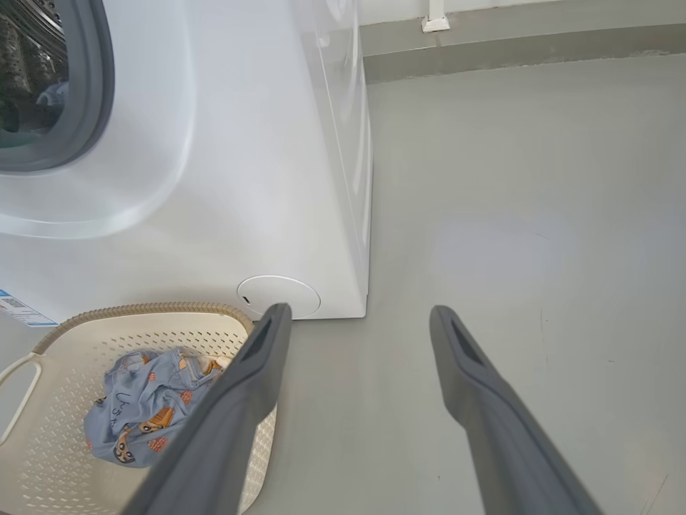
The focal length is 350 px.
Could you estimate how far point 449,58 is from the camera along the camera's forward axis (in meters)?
0.866

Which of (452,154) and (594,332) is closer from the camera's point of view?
(594,332)

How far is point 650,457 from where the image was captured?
337 mm

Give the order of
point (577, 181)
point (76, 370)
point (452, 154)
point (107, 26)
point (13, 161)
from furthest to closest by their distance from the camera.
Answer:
point (452, 154) > point (577, 181) > point (76, 370) > point (13, 161) > point (107, 26)

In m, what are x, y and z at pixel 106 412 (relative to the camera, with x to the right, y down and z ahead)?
(-0.266, 0.175, 0.397)

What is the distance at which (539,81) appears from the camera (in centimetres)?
80.5

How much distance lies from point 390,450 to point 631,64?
39.25 inches

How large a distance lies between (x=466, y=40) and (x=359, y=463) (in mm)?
932

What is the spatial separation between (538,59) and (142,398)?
3.501ft

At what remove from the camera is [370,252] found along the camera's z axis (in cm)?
56.3

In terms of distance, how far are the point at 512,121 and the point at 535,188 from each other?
211 mm

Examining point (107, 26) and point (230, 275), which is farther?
point (230, 275)

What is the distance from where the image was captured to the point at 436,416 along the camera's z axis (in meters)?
0.398

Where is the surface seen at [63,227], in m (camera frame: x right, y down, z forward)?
(-0.302, -0.032, 0.382)

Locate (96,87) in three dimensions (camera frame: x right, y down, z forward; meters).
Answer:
(-0.183, -0.126, 0.259)

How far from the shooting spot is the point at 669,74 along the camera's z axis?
0.738 meters

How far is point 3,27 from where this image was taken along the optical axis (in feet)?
0.882

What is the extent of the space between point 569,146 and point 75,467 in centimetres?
89.1

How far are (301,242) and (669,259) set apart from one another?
500mm

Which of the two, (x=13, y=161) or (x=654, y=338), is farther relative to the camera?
(x=654, y=338)

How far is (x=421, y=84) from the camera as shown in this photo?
0.889m

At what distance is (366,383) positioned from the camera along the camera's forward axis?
0.436m

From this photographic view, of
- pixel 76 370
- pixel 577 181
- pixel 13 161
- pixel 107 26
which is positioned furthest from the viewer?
pixel 577 181
